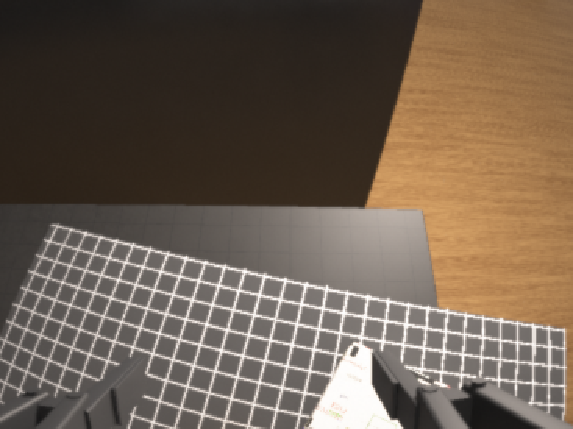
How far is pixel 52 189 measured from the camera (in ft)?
2.847

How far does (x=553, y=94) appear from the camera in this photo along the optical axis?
5.356 ft

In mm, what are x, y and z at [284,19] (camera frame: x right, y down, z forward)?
(-1, -265, 533)

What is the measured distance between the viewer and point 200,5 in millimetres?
511

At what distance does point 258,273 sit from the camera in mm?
457

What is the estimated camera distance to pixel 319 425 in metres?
0.321

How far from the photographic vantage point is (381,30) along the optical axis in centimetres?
54.3

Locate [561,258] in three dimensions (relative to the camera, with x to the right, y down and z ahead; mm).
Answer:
(905, 140, 1187)

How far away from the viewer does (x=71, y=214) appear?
49.3cm

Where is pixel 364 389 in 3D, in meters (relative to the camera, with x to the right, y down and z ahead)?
(0.067, 0.149, 0.337)

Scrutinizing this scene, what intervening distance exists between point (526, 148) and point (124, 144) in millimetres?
1414

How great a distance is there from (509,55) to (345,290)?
1881 mm

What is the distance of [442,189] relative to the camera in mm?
1319

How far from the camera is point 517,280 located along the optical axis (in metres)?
1.147
